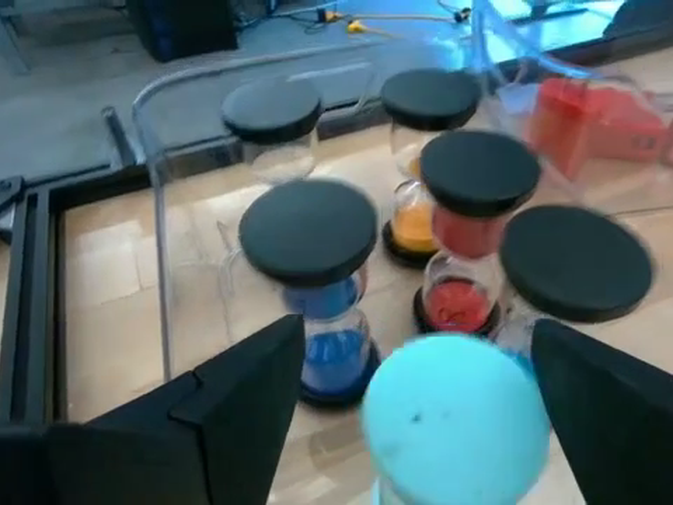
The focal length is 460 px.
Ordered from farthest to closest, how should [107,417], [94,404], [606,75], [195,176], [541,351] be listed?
[606,75]
[195,176]
[94,404]
[541,351]
[107,417]

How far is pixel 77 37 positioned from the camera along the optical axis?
9.034ft

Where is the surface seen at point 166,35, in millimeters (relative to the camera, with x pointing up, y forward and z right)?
(1110, 2403, -866)

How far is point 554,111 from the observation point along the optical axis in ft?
0.97

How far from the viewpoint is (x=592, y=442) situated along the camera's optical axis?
0.254 feet

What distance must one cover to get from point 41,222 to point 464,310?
0.27 metres

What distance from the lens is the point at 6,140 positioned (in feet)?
6.61

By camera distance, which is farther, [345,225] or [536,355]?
[345,225]

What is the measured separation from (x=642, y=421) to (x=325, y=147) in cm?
32.4

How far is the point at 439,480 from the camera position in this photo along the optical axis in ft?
0.32

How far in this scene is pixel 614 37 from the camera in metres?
0.45

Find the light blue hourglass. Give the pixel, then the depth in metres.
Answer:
[456, 411], 0.107 metres

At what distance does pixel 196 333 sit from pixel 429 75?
0.595 ft

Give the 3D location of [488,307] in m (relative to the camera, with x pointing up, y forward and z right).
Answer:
(-0.028, 0.223, 0.077)

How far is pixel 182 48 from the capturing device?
2475mm

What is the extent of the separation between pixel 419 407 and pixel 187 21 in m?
2.72

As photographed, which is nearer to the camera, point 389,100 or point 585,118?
point 389,100

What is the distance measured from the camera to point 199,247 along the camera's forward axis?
0.982ft
